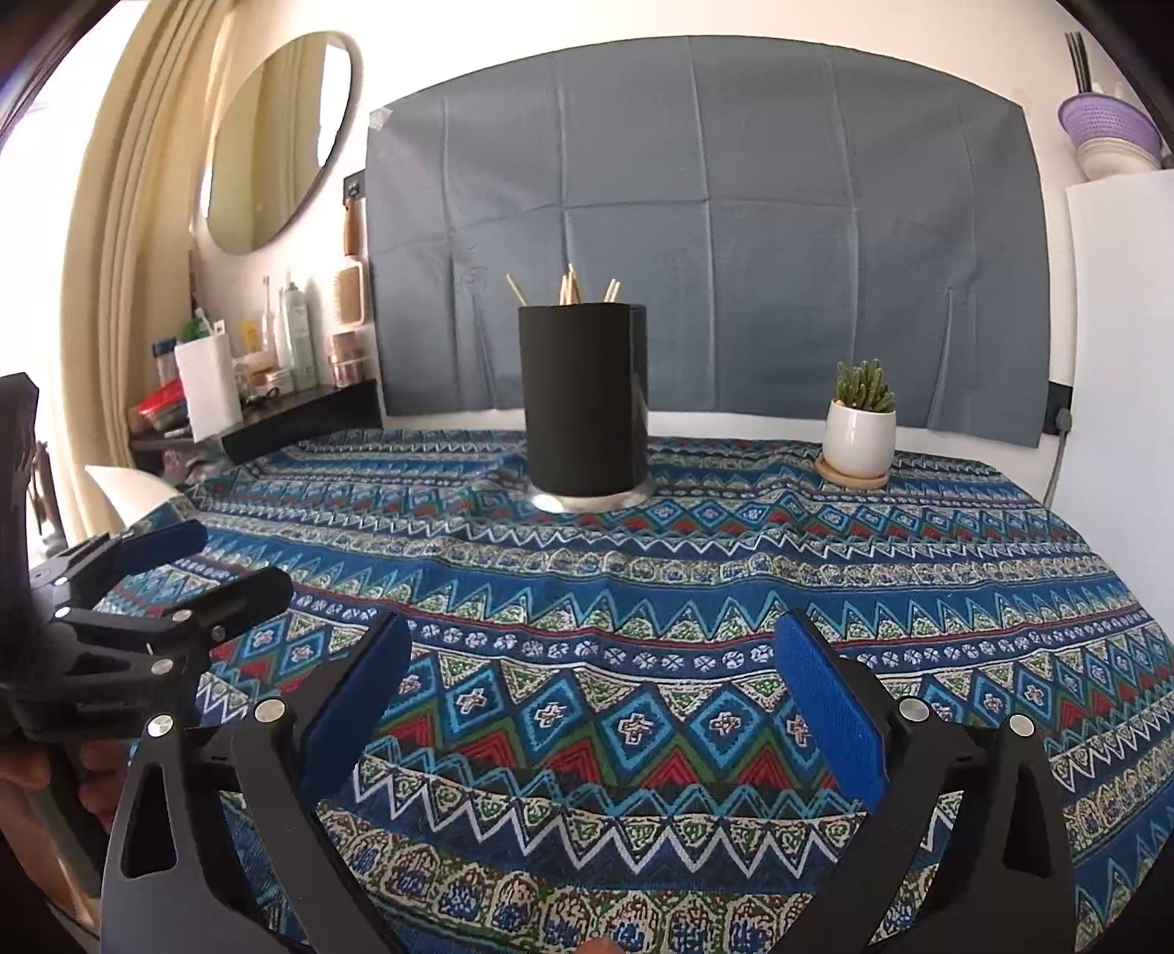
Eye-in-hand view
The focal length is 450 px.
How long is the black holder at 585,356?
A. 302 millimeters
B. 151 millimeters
B.
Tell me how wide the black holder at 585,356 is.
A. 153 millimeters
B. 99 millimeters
B.
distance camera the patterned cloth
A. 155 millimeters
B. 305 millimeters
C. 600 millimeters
A.
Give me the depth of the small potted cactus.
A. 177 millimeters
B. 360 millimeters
B.
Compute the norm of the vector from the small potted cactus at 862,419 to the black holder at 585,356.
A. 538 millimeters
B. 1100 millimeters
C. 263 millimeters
C.
